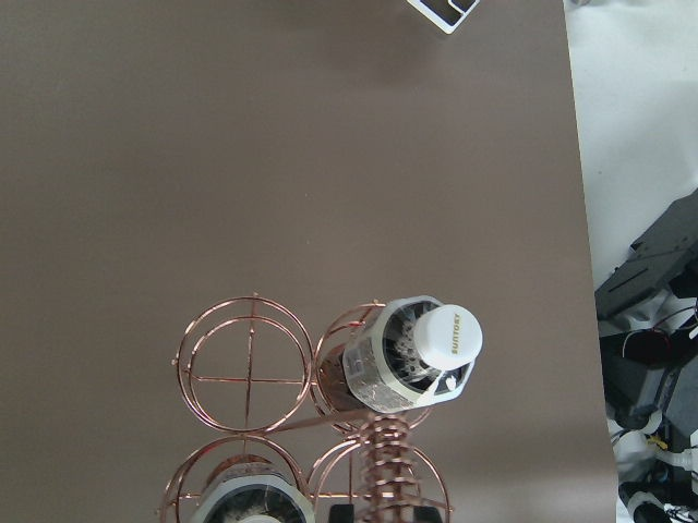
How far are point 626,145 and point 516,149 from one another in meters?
0.241

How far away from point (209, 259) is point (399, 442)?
401 millimetres

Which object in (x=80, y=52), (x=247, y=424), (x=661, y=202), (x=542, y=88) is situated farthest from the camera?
(x=661, y=202)

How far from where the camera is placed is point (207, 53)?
1.965 feet

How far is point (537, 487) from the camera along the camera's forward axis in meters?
0.562

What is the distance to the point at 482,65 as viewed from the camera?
0.627 metres

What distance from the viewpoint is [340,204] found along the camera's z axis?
1.930 feet

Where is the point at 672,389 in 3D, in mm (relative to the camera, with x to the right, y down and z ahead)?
(361, 140, 565)

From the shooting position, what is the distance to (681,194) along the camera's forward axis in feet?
2.422

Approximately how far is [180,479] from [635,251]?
2.162ft

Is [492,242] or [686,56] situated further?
[686,56]

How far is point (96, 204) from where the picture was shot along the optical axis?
56.4 cm

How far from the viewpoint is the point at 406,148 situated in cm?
60.4

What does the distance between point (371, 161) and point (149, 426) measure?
382mm

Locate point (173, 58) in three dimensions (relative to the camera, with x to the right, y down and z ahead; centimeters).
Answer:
(-20.6, -24.2, 59.5)

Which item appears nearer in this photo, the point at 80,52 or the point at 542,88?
the point at 80,52

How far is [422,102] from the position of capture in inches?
24.16

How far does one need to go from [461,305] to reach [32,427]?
0.480 metres

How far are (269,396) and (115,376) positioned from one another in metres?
0.166

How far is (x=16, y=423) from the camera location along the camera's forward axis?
52.6cm

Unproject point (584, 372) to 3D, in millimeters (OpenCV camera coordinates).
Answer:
(270, 124, 584)

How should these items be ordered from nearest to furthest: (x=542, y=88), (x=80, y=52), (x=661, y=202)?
1. (x=80, y=52)
2. (x=542, y=88)
3. (x=661, y=202)

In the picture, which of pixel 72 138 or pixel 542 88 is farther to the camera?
pixel 542 88
